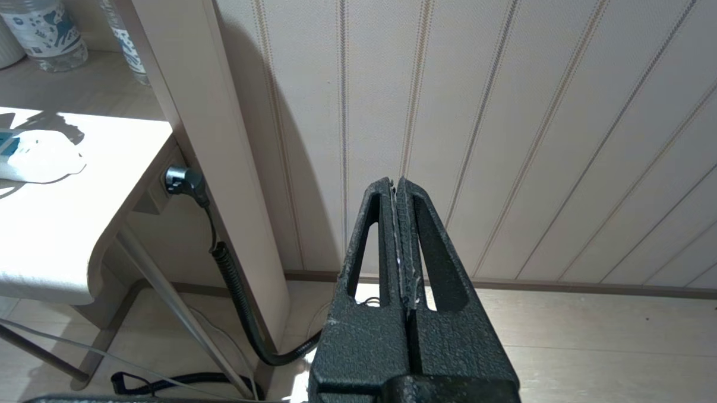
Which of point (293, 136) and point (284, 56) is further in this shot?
point (293, 136)

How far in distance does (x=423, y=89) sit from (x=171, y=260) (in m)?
0.858

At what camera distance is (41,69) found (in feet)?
1.763

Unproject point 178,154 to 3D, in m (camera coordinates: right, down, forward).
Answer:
(-0.223, -0.057, 0.466)

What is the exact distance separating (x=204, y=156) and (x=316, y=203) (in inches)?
17.12

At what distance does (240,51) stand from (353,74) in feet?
0.620

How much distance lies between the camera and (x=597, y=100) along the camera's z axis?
60.1 cm

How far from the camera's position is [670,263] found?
0.895 m

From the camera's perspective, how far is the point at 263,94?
685 millimetres

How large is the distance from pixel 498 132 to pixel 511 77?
4.38 inches

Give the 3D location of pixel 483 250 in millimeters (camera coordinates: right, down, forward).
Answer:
(320, 127, 975)

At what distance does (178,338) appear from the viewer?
1.062 meters

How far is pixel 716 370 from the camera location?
0.964m

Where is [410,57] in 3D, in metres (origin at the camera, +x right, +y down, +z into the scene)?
(0.081, -0.226, 0.597)

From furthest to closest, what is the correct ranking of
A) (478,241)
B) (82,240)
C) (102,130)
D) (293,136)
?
(478,241)
(293,136)
(102,130)
(82,240)

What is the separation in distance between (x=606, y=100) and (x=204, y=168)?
0.617m

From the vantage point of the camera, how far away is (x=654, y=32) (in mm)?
512

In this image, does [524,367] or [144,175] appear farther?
[524,367]

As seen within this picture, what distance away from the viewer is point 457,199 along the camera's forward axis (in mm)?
837

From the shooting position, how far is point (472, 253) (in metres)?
0.993

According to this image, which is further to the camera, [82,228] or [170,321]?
[170,321]

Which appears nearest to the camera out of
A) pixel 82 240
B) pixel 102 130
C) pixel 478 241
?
pixel 82 240

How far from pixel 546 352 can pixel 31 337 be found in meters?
1.428
